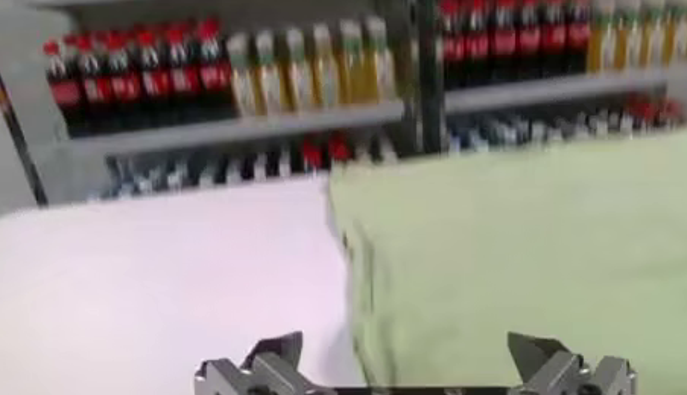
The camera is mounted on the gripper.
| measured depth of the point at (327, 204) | 49 centimetres |
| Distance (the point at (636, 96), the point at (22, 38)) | 160 centimetres |
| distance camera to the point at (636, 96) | 138 centimetres |
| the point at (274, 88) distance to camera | 122 centimetres |
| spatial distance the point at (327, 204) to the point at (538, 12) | 100 centimetres |
